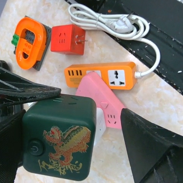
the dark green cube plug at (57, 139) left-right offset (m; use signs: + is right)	-0.013
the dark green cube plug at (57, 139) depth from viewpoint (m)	0.124
